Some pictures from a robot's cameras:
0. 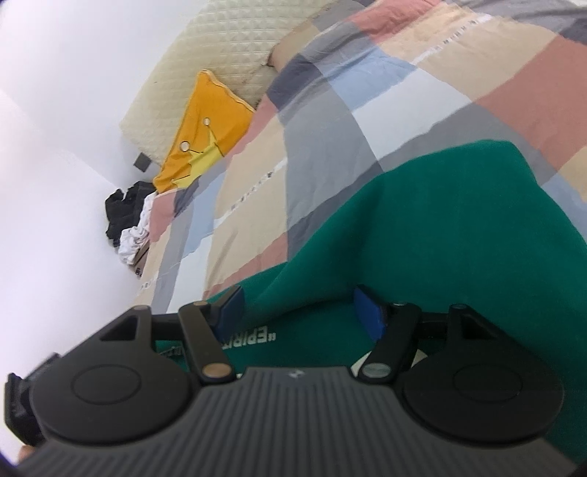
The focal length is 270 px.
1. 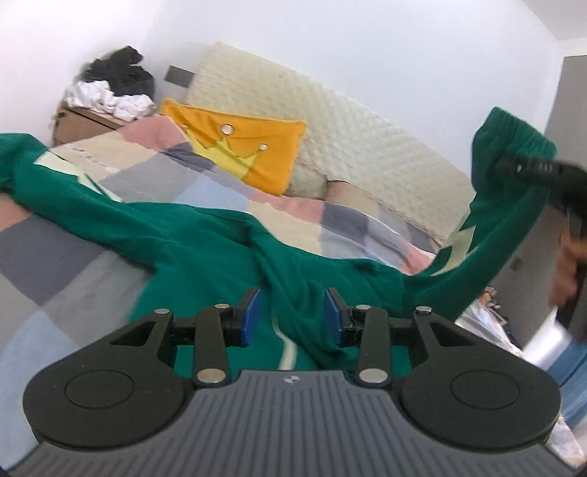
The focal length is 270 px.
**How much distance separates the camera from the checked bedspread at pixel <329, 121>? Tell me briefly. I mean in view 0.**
It's roughly 50.0 centimetres from the lens.

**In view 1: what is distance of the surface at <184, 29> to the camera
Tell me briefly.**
It's roughly 109.4 centimetres from the lens.

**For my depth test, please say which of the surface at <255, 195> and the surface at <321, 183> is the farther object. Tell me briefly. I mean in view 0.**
The surface at <255, 195> is the more distant one.

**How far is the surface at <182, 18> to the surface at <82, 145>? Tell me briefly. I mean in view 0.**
Roughly 104.4 centimetres in a straight line.

